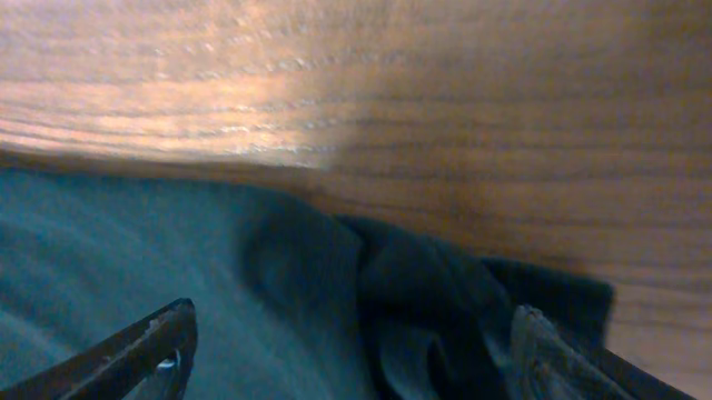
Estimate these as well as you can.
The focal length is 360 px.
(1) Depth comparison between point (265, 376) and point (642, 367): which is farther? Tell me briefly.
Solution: Point (265, 376) is the farther one.
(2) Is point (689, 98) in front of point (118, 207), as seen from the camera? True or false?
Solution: True
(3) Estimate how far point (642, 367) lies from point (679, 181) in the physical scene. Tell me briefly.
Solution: roughly 50 mm
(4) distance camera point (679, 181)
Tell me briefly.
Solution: Point (679, 181) sits about 89 mm away.
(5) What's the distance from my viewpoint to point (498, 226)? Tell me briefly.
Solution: 101 mm.
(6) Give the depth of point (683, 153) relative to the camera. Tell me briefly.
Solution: 88 mm from the camera.
